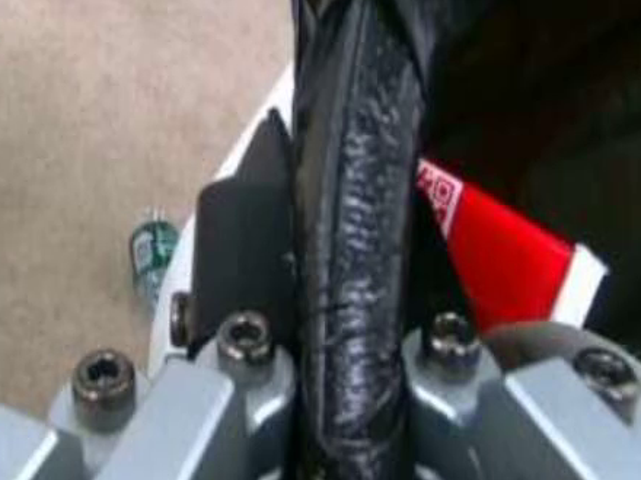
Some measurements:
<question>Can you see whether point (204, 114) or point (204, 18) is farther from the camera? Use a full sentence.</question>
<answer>Of point (204, 114) and point (204, 18), the one with the larger depth is point (204, 18).</answer>
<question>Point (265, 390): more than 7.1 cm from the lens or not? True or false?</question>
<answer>true</answer>
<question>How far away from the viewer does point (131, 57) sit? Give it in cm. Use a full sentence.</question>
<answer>Relative to the camera, point (131, 57) sits at a depth of 106.4 cm.</answer>
